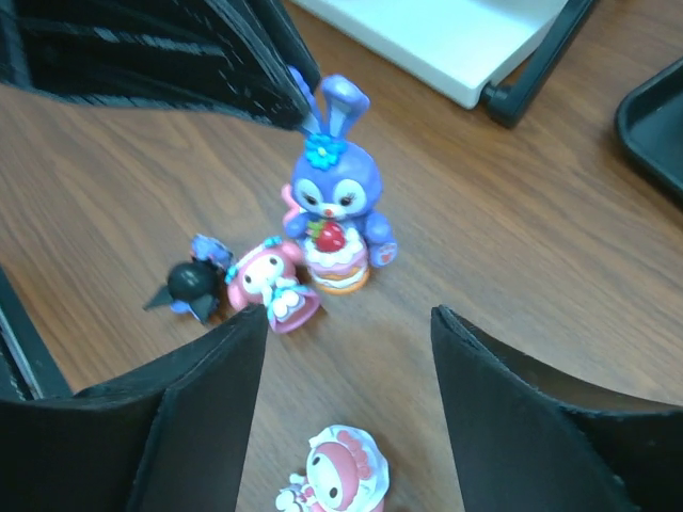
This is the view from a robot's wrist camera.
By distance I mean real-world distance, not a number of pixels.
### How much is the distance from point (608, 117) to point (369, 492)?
Roughly 31.2cm

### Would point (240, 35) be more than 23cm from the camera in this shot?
No

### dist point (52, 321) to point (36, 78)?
Roughly 27.3cm

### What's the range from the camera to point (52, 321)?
Roughly 32.0cm

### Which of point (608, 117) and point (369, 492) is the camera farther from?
Point (608, 117)

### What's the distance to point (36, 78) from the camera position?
Roughly 10.9cm

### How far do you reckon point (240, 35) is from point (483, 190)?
Roughly 23.4cm

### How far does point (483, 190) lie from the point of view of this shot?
Roughly 30.9cm

